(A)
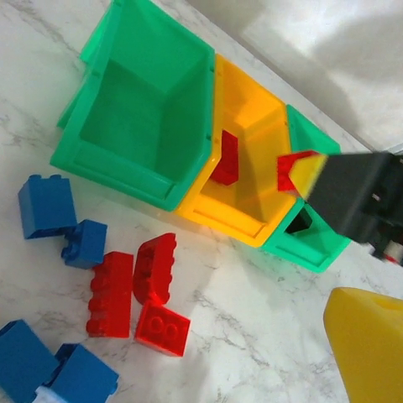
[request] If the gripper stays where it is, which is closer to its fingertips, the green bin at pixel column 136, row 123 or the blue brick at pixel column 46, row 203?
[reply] The blue brick.
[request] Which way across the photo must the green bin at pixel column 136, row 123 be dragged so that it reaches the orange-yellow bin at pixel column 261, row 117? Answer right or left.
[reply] Right.
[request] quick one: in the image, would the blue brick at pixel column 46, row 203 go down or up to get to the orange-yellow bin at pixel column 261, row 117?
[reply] Up.
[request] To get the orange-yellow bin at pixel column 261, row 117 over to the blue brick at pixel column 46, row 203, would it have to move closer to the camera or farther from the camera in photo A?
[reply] Closer.
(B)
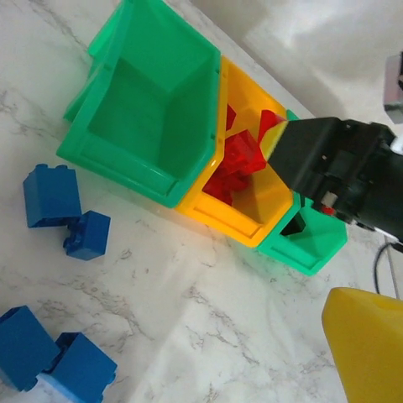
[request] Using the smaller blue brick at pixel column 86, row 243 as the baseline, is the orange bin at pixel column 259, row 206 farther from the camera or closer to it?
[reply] Farther.
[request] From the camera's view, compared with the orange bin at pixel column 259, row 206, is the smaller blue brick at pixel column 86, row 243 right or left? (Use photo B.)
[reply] Left.
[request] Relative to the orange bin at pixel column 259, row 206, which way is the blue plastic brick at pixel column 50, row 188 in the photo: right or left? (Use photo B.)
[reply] Left.
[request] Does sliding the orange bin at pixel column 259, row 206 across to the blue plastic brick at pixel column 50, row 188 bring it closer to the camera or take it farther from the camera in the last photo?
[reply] Closer.
